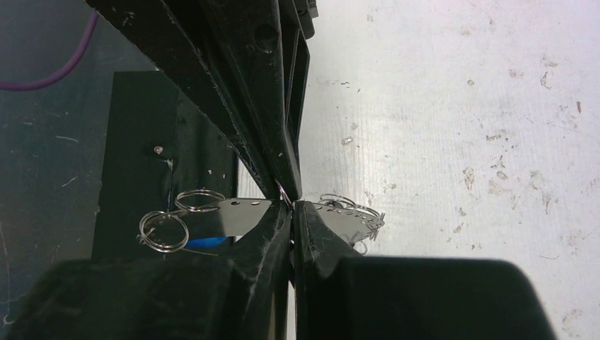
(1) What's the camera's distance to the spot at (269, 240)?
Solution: 0.093 meters
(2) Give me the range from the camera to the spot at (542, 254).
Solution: 0.282 meters
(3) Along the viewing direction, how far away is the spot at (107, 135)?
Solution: 0.314 meters
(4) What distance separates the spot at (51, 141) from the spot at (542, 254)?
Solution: 0.496 meters
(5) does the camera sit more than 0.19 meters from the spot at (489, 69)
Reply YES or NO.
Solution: YES
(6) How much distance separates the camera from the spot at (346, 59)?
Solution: 0.326 meters
